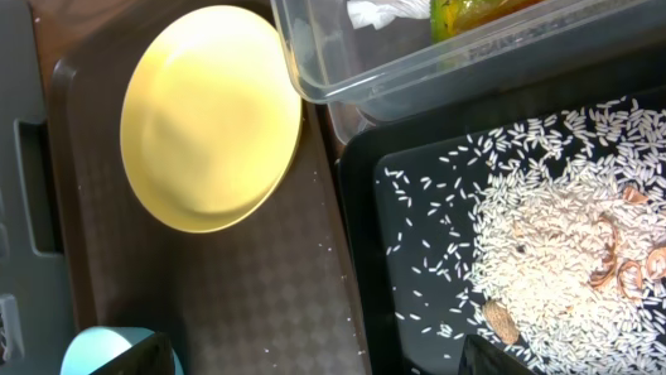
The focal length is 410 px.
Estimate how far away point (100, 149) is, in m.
0.416
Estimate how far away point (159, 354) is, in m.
0.095
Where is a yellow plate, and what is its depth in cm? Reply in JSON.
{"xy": [212, 101], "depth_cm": 35.2}
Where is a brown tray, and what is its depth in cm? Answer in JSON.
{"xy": [244, 289], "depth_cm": 33.6}
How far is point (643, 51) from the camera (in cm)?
21.8
